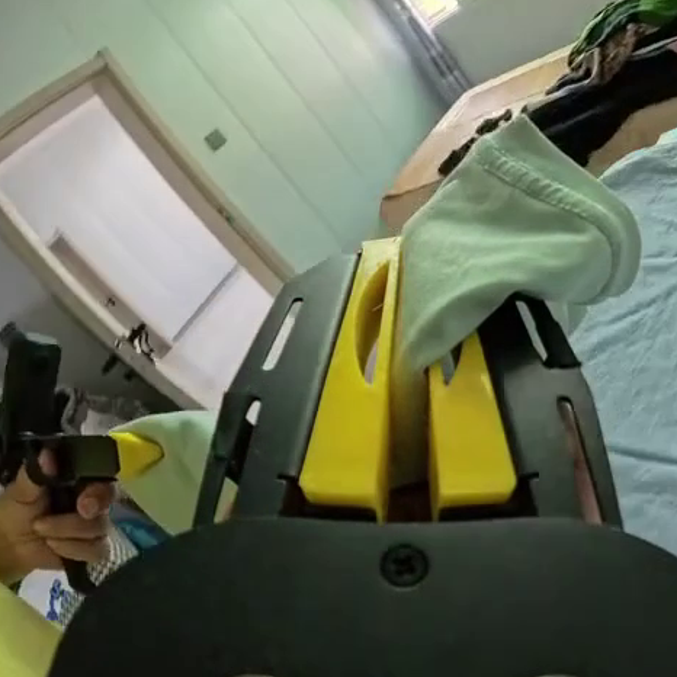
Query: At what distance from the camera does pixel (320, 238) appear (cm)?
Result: Around 253.3 cm
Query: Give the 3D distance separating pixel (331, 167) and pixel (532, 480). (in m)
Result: Around 2.767 m
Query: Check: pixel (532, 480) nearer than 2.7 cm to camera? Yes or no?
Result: No
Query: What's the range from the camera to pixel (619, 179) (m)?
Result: Around 0.521 m
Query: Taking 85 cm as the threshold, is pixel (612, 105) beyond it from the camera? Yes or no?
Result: Yes
